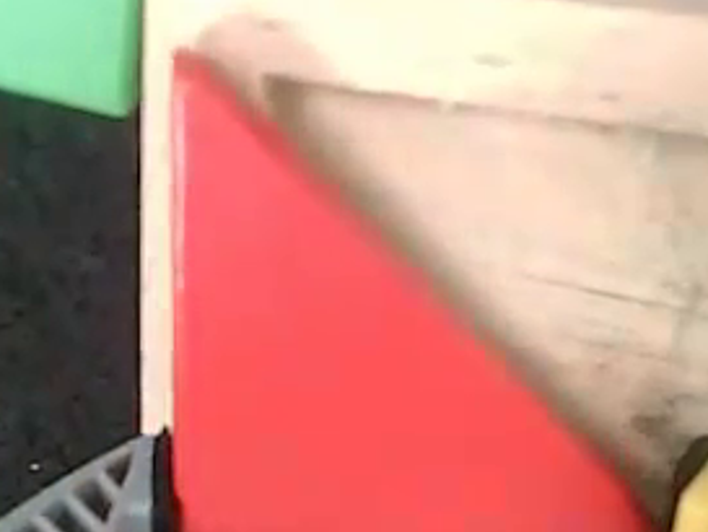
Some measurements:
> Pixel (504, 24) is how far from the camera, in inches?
Depth: 3.8in.
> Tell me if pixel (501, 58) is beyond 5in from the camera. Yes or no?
no
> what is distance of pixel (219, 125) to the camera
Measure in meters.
The depth is 0.098m.
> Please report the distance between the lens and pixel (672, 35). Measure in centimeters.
Maybe 9.6cm.
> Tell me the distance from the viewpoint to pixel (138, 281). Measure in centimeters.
The camera is 12.2cm from pixel (138, 281).
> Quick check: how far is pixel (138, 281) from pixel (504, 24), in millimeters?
My estimate is 47mm.
